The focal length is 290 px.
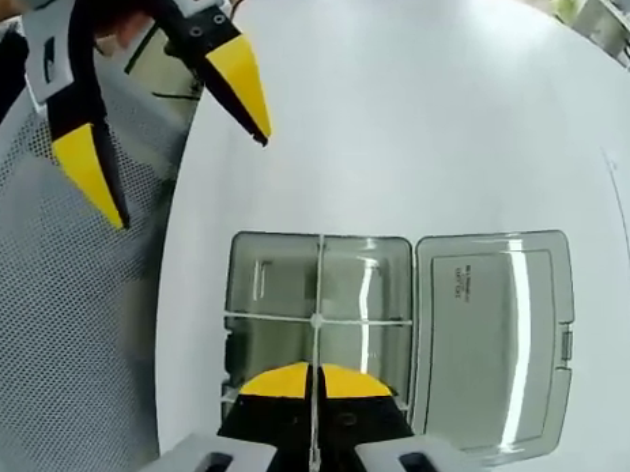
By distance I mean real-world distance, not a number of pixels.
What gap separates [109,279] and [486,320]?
11.84 inches

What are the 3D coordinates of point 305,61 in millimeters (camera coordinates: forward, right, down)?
(290, -9, -202)

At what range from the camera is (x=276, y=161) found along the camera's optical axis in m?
0.251

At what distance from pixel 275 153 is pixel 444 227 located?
6.44 inches

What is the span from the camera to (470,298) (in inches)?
6.68

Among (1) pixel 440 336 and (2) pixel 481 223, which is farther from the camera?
(2) pixel 481 223

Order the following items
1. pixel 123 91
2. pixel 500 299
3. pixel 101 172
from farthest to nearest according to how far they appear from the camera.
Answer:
pixel 123 91, pixel 500 299, pixel 101 172

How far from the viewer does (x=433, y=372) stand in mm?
163

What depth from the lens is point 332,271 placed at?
0.719ft

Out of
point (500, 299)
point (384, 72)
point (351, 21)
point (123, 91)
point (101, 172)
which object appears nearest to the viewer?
point (101, 172)

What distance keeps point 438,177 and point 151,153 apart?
0.275 m

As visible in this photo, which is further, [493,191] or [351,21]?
[351,21]

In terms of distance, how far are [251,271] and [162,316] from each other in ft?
0.294

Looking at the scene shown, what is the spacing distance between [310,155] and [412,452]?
0.237 metres

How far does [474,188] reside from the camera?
0.240 m

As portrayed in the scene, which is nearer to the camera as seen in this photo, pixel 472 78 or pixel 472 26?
pixel 472 78

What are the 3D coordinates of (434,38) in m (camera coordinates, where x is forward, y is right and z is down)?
(0.308, 0.171, -0.276)

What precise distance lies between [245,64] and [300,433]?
5.09 inches

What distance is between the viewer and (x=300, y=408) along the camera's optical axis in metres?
0.072

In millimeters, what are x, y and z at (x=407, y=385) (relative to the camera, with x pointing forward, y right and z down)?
(154, 58, 92)

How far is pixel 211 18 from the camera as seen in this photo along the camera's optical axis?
89 mm

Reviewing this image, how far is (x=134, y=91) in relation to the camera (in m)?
0.206

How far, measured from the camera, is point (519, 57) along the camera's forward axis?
308 mm
